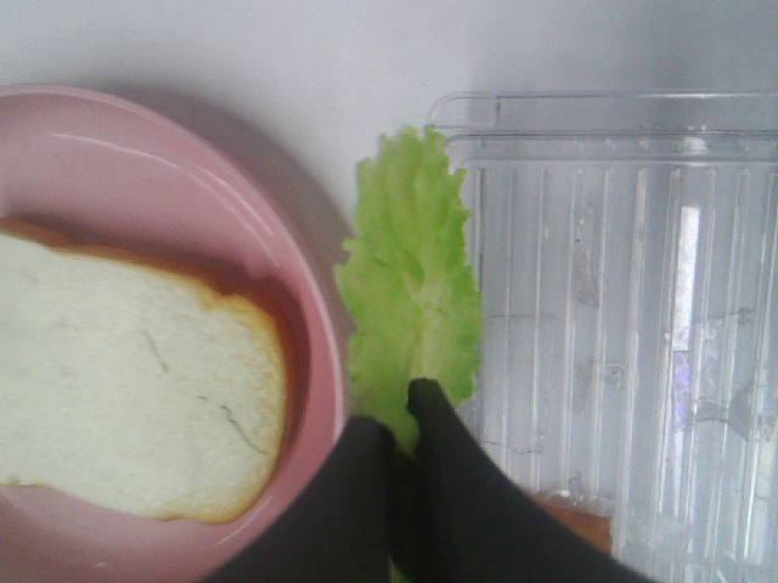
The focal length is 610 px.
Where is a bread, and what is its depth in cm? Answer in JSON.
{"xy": [144, 375], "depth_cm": 22.8}
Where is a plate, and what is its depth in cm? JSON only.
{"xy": [95, 167], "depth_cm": 23.6}
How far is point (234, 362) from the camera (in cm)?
22.4
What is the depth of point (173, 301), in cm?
22.3
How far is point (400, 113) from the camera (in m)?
0.23
